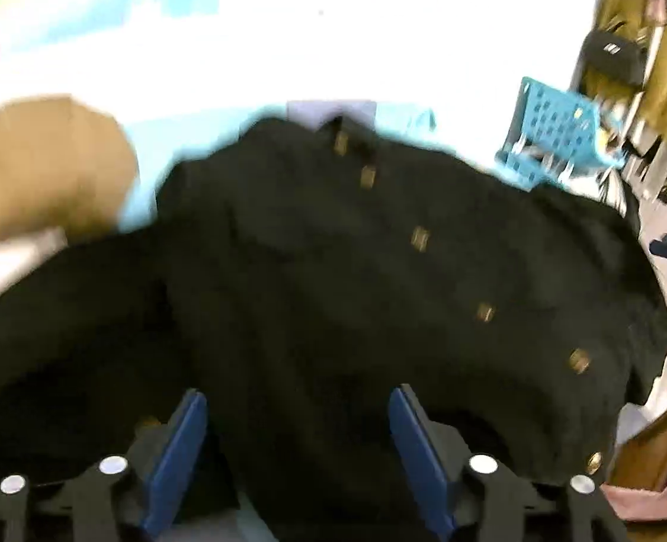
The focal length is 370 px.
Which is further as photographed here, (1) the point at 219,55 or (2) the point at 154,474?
(1) the point at 219,55

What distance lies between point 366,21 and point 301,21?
10.8 centimetres

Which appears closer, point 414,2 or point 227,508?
point 227,508

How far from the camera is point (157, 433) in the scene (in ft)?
0.263

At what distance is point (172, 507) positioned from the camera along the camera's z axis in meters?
0.068

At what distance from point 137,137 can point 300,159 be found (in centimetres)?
19.0

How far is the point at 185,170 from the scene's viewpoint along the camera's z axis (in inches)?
10.95

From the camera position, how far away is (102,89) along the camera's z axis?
11.74 inches

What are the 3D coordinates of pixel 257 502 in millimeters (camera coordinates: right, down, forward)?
(-32, 104, 137)

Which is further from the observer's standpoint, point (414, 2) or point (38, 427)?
point (414, 2)

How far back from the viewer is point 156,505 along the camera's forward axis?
0.193ft

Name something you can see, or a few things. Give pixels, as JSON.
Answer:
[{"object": "black button-up jacket", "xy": [354, 279]}]

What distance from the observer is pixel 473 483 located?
6.7cm

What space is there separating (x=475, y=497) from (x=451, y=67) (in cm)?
69.4

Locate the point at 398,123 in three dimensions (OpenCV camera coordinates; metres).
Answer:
(0.112, -0.244, 0.563)

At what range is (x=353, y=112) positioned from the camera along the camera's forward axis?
50.5cm

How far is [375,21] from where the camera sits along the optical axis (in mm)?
436

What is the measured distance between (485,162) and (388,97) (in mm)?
411
